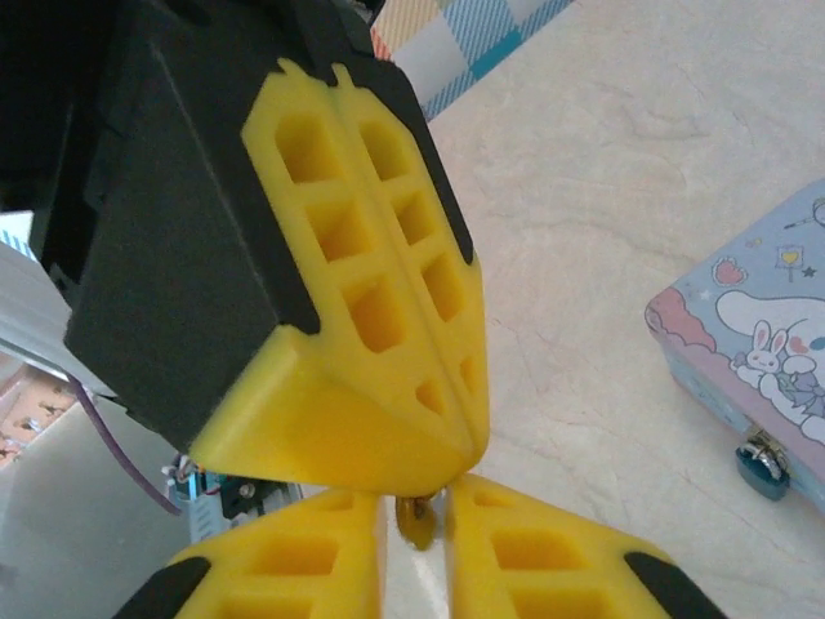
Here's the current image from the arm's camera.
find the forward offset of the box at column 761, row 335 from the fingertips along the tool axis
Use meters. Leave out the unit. 0.151
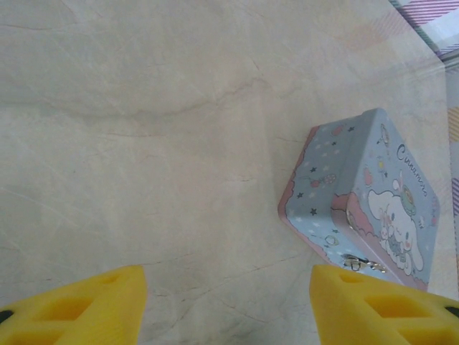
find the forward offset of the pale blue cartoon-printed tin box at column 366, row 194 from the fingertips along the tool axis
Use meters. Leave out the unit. 0.136
